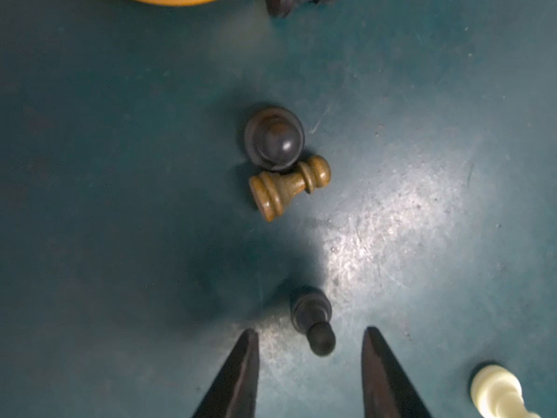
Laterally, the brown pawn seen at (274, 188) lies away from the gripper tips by 1 centimeter to the left.
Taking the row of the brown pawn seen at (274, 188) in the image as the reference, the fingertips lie below it.
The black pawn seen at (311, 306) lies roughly 2 centimeters from the fingertips.
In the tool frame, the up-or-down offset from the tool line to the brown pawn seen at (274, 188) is 4 centimeters up.
